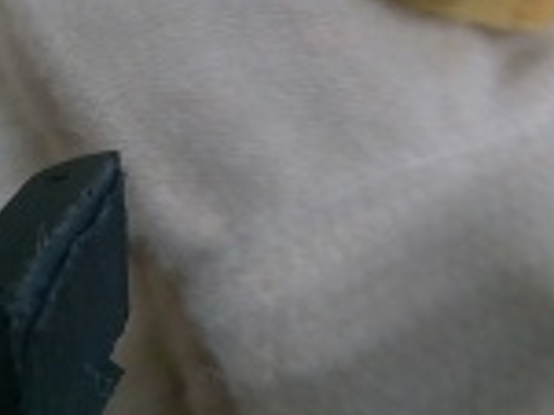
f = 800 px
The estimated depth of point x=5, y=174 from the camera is 136 millimeters.
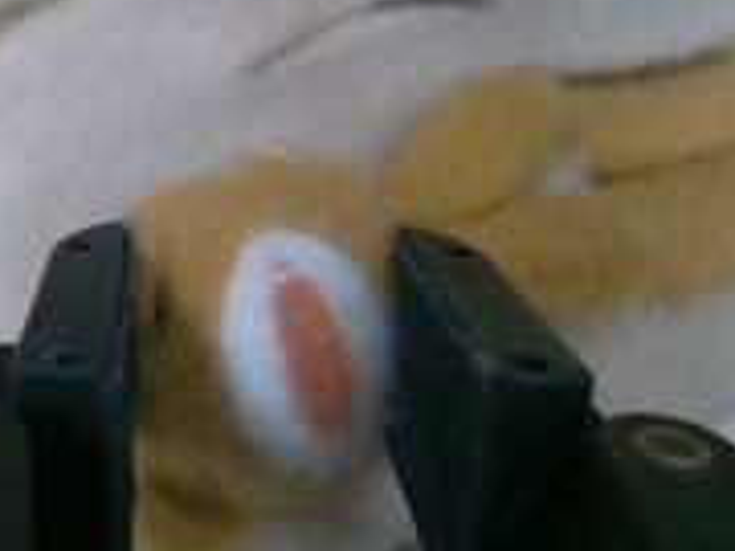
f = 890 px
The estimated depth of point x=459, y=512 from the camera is 78 millimeters.
